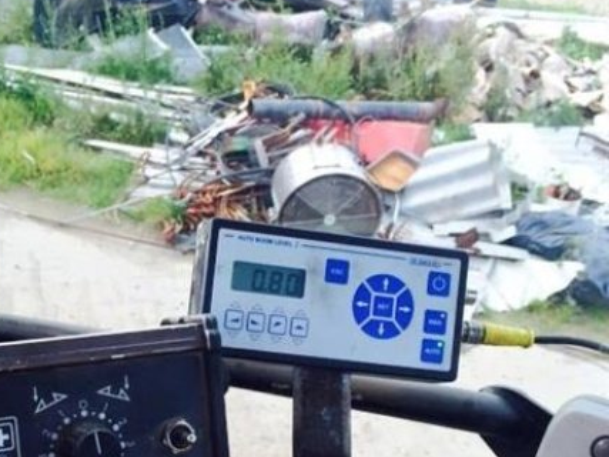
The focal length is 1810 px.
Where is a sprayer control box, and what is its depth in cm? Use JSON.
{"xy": [330, 300], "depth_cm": 116.5}
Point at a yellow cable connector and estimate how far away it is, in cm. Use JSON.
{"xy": [498, 336], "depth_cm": 128.2}
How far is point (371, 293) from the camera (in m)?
1.166
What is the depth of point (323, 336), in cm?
117.0
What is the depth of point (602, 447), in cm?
118.8
